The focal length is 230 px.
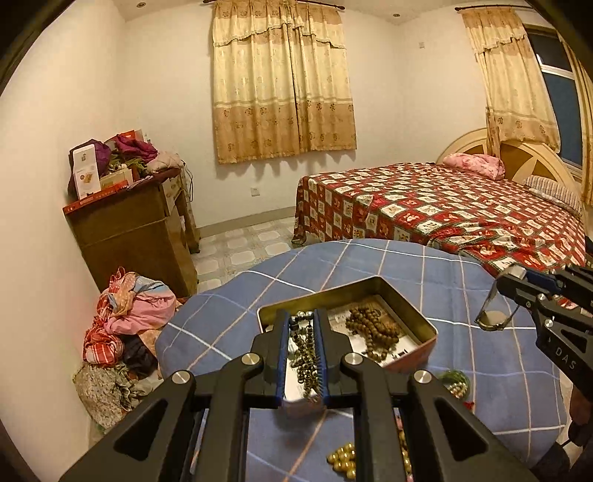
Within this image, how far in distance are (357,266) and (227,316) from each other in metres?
0.267

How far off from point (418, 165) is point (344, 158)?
0.924 m

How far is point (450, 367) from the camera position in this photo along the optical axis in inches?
8.79

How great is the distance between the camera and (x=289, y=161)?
223.2 cm

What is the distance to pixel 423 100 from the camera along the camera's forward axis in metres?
2.061

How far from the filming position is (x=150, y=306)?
91.2 centimetres

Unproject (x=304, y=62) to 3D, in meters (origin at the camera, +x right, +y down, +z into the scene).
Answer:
(0.058, -1.947, 1.684)

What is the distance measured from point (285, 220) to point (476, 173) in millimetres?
1998

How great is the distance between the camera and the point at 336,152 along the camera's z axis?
2.355 meters

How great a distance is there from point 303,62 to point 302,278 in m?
2.346

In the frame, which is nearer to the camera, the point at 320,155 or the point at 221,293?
the point at 221,293

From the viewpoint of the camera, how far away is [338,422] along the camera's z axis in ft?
0.639

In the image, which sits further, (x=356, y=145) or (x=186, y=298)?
(x=356, y=145)

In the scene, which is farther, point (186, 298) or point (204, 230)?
point (204, 230)

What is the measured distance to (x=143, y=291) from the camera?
93.9 cm

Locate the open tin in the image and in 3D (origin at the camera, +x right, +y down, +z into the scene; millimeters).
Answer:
(419, 315), at (159, 79, 263)

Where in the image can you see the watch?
[495, 315]

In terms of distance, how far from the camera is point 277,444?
0.564 feet

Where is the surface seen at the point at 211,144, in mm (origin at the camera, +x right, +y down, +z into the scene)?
(-826, -1059, 1874)
